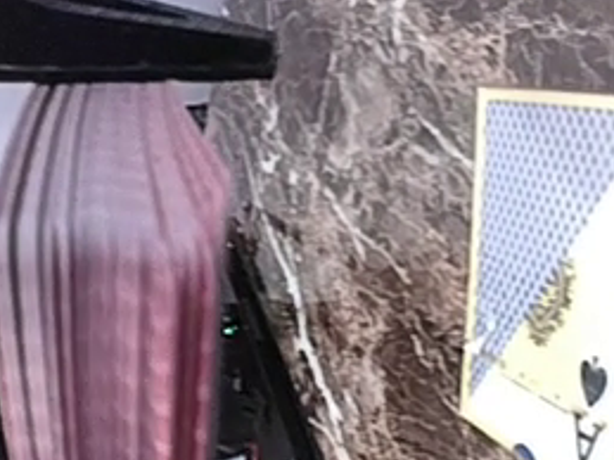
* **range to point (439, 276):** 27 cm
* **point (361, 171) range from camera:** 32 cm
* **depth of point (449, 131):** 26 cm
